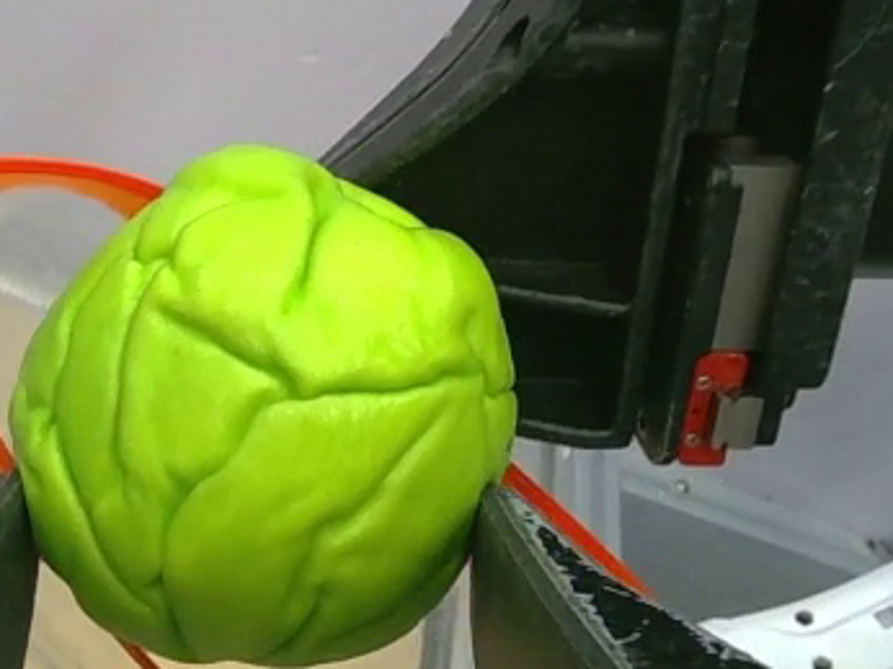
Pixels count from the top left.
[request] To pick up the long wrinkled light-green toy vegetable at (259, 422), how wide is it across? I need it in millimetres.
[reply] about 58 mm
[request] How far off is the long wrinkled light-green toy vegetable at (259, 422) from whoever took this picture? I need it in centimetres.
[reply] about 12 cm
